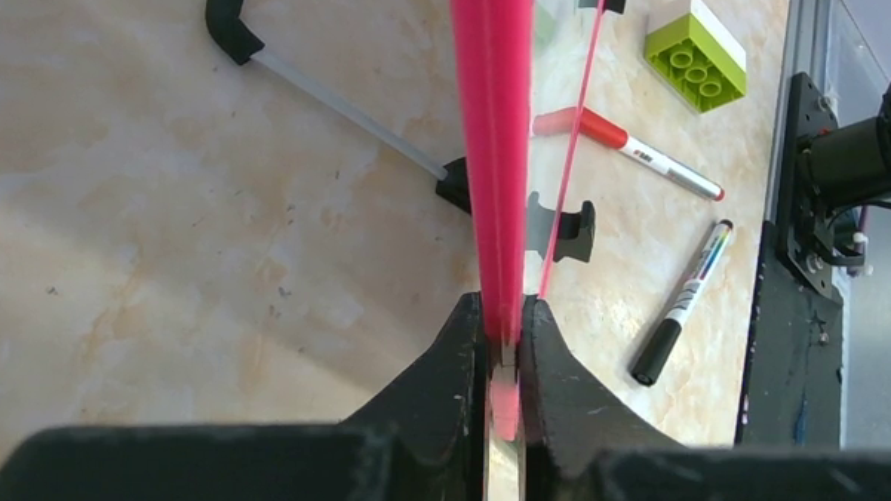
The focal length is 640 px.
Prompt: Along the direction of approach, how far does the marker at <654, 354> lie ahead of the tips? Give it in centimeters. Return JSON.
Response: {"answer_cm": 7.6}

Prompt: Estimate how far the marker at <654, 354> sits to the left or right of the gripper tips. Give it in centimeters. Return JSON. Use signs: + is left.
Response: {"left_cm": -7.5}

